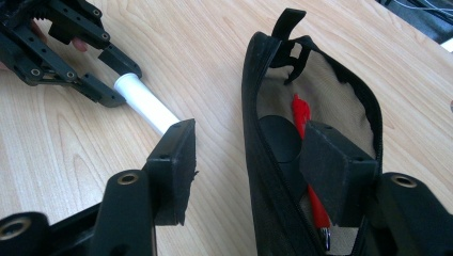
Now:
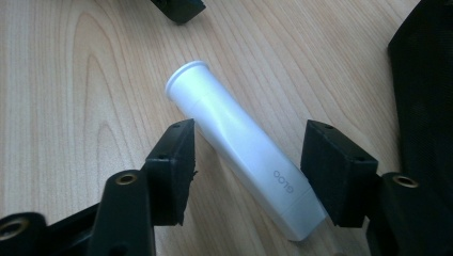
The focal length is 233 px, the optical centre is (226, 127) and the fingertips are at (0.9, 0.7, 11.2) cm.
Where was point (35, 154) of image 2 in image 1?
[35, 181]
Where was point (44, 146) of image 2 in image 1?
[40, 175]
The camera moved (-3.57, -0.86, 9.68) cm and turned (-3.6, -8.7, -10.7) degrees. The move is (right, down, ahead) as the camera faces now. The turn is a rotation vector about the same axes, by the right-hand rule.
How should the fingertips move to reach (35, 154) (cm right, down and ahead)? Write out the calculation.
Match in image 1: (35, 181)
Lens distortion: small
Without the rotation = (35, 181) rotated by (3.6, 8.7, 10.7) degrees = (85, 132)
Disparity in x = 85 - 35 = 50 px
Pixels from centre = 85 - 226 = -141 px
Depth = (focal length * move right - pixels from centre * move ahead) / disparity = (233 * (-3.57) - (-141) * 9.68) / 50 = (-831.81 - (-1364.88)) / 50 = 533.07 / 50 = 10.7 cm
Right of the camera = (x - centre x) * depth / focal length = (35 - 226) * 10.7 / 233 = -8.8 cm
Down from the camera = (y - centre y) * depth / focal length = (154 - 127) * 10.7 / 233 = 1.2 cm
From the fingertips = (right, down, depth) - fingertips = (-8.8, 1.2, 10.7) - (0.9, 0.7, 11.2) = (-9.7, 0.5, -0.5) cm
Between the fingers? no
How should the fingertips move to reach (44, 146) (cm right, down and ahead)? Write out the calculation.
Match in image 1: (40, 175)
Lens distortion: small
Without the rotation = (40, 175) rotated by (3.6, 8.7, 10.7) degrees = (89, 128)
Disparity in x = 89 - 44 = 45 px
Pixels from centre = 89 - 226 = -137 px
Depth = (focal length * move right - pixels from centre * move ahead) / disparity = (233 * (-3.57) - (-137) * 9.68) / 45 = (-831.81 - (-1326.16)) / 45 = 494.35 / 45 = 11.0 cm
Right of the camera = (x - centre x) * depth / focal length = (44 - 226) * 11.0 / 233 = -8.6 cm
Down from the camera = (y - centre y) * depth / focal length = (146 - 127) * 11.0 / 233 = 0.9 cm
From the fingertips = (right, down, depth) - fingertips = (-8.6, 0.9, 11.0) - (0.9, 0.7, 11.2) = (-9.5, 0.2, -0.2) cm
Between the fingers? no
